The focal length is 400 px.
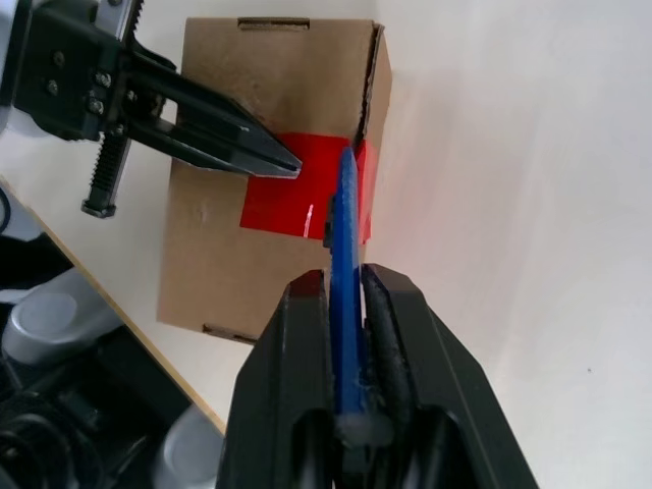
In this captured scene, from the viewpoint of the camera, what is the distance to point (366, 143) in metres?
0.16

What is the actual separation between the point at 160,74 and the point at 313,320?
11.9cm

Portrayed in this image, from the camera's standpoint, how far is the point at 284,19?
6.16 inches

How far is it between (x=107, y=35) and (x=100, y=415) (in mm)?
360

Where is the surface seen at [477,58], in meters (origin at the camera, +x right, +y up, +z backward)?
(0.081, 0.094, -0.205)

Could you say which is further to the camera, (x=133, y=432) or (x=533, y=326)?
(x=133, y=432)

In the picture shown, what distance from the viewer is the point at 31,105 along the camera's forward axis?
13.7cm

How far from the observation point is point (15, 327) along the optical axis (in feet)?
1.34

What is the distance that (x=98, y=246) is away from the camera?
287 millimetres

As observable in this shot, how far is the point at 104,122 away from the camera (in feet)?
0.46

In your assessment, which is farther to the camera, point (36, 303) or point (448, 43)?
point (36, 303)

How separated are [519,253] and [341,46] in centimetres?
13.4

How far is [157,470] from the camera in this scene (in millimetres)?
360

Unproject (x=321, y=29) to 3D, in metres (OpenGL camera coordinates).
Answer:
(0.001, 0.081, -0.153)

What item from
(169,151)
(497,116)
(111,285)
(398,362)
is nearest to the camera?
(398,362)

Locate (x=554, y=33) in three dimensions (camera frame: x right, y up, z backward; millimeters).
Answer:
(115, 102, -195)

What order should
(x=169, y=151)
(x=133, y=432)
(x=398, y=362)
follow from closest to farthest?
(x=398, y=362) → (x=169, y=151) → (x=133, y=432)

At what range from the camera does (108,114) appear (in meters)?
0.14

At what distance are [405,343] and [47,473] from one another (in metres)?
0.39

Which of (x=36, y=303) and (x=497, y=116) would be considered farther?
(x=36, y=303)

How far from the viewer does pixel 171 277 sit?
6.86 inches

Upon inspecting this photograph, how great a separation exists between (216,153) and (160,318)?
0.08m

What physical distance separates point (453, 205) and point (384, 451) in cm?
17.2
